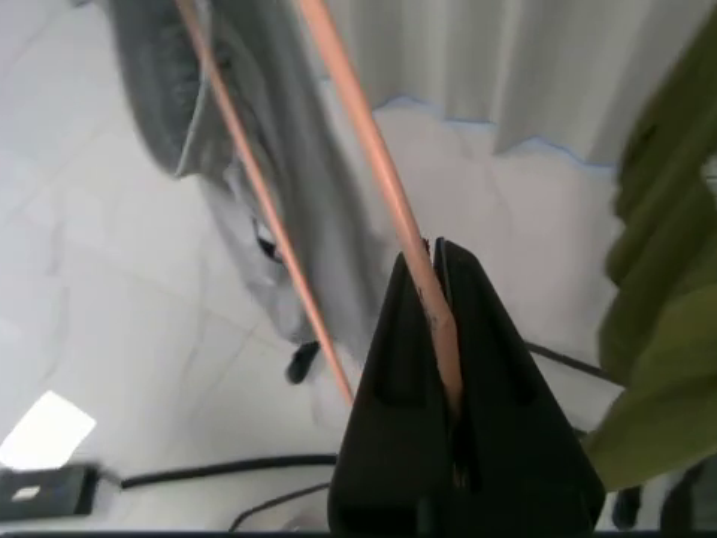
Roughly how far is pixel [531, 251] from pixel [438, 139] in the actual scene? 43.6 cm
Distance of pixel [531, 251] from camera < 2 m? Yes
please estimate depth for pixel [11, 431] 113.1 cm
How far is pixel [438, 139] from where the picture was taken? 138.3 cm
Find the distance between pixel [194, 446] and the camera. 107.8 cm
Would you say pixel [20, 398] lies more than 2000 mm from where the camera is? No
